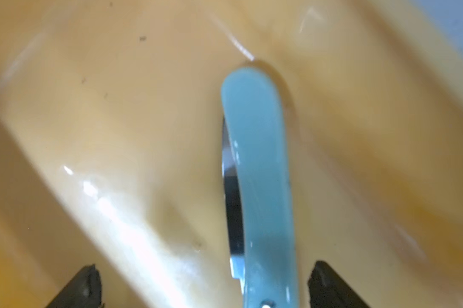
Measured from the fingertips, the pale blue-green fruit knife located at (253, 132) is 53 millimeters away.
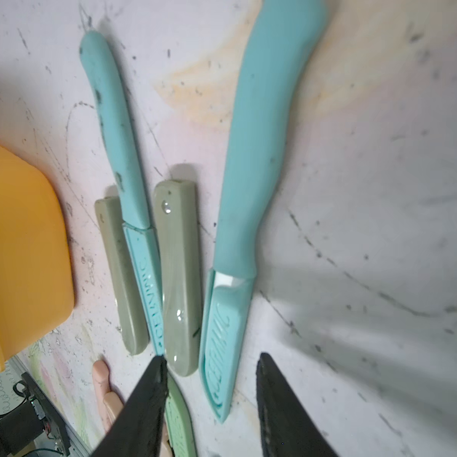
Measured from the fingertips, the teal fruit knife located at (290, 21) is 104 millimeters away.
